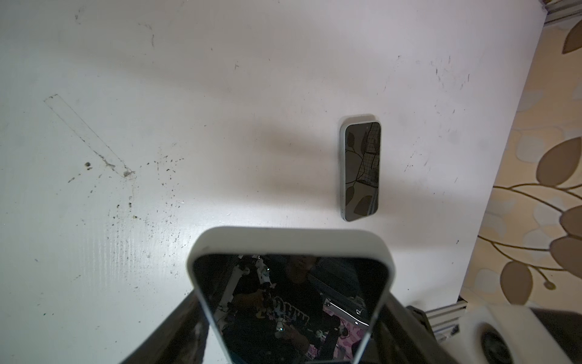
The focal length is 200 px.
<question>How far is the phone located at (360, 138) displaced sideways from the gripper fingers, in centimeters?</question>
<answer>It comes to 10.8 centimeters to the right.</answer>
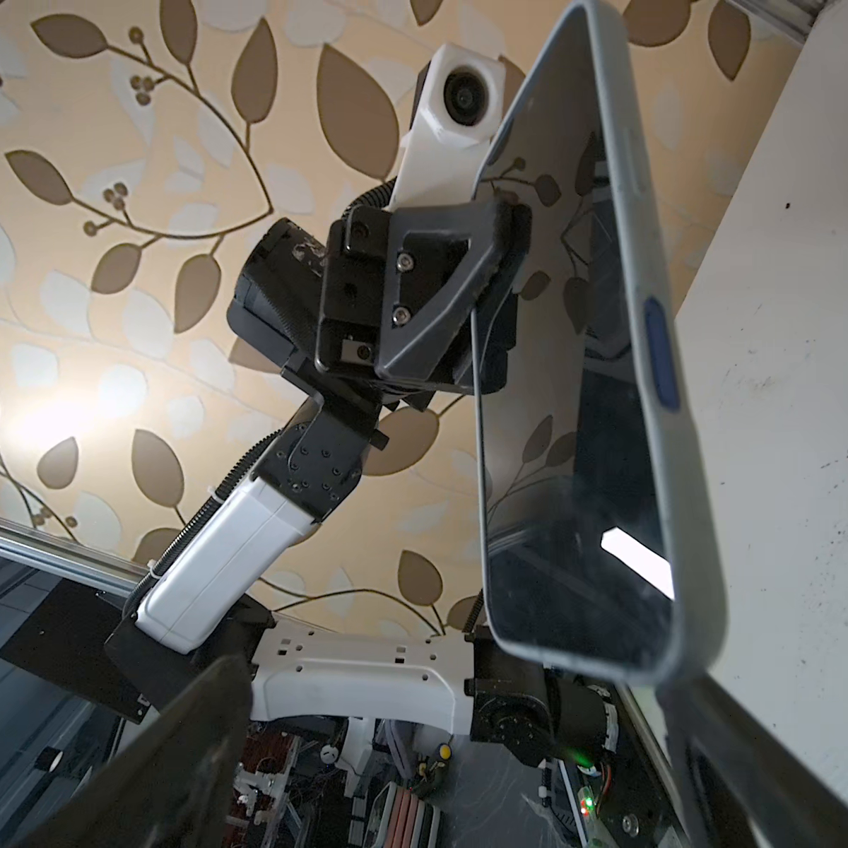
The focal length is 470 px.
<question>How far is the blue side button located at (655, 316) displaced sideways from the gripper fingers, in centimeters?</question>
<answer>It comes to 3.9 centimeters to the right.</answer>
